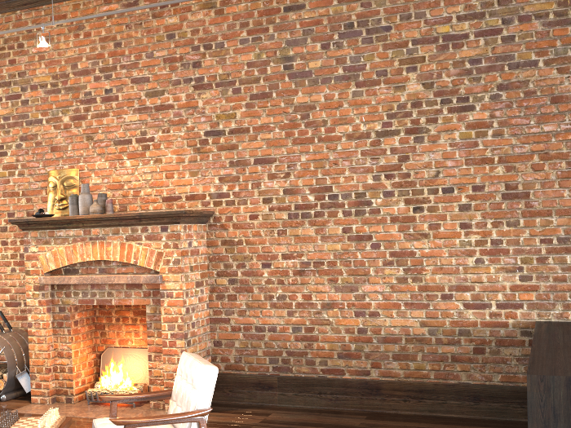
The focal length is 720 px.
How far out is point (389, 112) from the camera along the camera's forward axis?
6536 mm

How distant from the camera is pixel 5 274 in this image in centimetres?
798

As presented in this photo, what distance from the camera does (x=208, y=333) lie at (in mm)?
7072

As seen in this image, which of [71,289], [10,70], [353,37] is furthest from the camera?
[10,70]

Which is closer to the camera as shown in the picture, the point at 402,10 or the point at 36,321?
the point at 402,10

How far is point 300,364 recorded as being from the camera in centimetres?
678

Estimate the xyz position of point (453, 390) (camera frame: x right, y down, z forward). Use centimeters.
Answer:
(147, 154, 629)

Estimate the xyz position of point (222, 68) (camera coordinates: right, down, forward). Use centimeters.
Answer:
(-62, -140, 710)

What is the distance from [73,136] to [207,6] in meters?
1.98

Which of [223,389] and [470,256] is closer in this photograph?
[470,256]

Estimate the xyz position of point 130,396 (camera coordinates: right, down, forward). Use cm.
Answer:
(-107, 125, 485)

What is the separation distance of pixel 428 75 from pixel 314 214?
1580mm

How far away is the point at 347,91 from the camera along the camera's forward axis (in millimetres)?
6672

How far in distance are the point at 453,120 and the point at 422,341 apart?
1.94 m

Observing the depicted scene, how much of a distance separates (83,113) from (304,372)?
11.7 feet

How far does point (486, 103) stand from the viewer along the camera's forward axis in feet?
20.5

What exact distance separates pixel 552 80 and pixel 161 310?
3.91m

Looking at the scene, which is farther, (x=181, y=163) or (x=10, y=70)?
(x=10, y=70)

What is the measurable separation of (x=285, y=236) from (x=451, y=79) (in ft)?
6.64

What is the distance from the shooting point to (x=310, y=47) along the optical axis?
6.80 metres

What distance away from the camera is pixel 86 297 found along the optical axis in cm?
708

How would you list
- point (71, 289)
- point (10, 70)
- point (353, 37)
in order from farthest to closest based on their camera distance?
point (10, 70), point (71, 289), point (353, 37)

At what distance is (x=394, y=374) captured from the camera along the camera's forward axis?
21.3 feet
